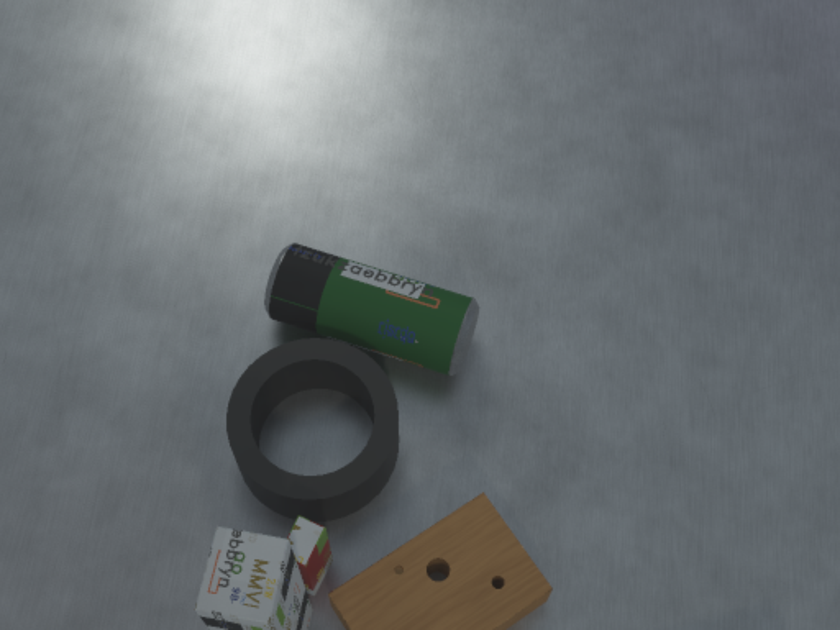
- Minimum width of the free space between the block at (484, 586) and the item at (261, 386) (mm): 41 millimetres
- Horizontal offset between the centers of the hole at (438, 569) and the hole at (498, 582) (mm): 36 millimetres
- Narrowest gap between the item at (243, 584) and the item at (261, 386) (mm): 53 millimetres
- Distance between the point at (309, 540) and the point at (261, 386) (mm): 113 millimetres
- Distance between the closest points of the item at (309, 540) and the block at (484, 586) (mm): 12 millimetres
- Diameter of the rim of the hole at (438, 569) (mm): 14 millimetres
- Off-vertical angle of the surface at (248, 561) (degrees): 90 deg
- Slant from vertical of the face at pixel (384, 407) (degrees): 90 deg
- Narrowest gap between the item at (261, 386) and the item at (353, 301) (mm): 11 millimetres
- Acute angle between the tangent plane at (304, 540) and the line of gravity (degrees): 90 deg
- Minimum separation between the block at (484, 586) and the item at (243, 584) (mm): 11 millimetres
